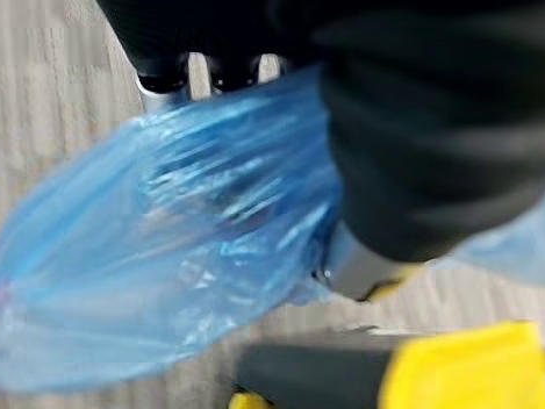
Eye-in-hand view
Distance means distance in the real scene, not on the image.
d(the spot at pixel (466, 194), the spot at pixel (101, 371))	11.4cm
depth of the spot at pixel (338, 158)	7.6cm
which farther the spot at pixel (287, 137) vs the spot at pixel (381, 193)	the spot at pixel (287, 137)
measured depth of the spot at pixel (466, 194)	6.2cm
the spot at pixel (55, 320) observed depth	11.2cm
